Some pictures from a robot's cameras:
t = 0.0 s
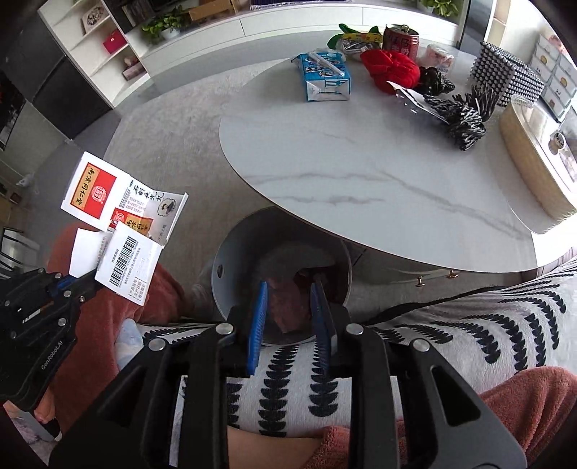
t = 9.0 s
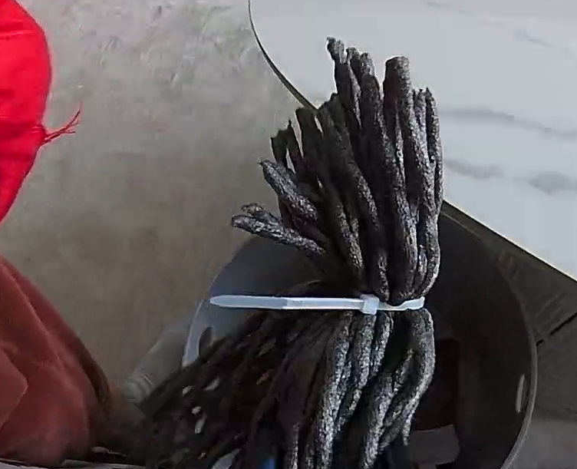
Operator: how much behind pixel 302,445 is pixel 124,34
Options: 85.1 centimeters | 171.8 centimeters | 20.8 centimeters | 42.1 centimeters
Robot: 85.1 centimeters
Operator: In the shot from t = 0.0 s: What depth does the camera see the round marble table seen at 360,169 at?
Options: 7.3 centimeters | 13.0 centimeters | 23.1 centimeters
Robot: 23.1 centimeters
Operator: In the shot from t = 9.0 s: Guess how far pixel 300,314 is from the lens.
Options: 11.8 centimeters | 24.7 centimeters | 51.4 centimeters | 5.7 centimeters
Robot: 11.8 centimeters
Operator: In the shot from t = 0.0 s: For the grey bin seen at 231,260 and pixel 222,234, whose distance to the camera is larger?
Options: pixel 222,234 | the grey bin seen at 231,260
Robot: pixel 222,234
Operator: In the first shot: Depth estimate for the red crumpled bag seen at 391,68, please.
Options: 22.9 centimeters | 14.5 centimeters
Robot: 22.9 centimeters
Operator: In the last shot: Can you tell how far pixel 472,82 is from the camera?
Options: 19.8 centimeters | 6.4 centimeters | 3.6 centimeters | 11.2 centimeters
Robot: 19.8 centimeters
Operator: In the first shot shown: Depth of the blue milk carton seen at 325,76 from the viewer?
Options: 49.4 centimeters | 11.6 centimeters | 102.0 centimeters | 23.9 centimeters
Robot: 23.9 centimeters
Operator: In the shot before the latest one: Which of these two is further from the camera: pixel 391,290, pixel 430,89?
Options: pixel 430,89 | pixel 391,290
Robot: pixel 391,290
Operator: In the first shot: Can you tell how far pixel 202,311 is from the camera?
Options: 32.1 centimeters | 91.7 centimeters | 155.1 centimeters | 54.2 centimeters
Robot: 54.2 centimeters
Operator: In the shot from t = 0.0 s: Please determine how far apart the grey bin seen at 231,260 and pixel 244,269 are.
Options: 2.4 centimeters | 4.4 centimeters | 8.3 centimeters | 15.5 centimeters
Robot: 8.3 centimeters
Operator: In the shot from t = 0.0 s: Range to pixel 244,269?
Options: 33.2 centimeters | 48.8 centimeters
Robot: 48.8 centimeters
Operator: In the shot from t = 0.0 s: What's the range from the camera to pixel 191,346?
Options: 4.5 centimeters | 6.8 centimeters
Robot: 6.8 centimeters
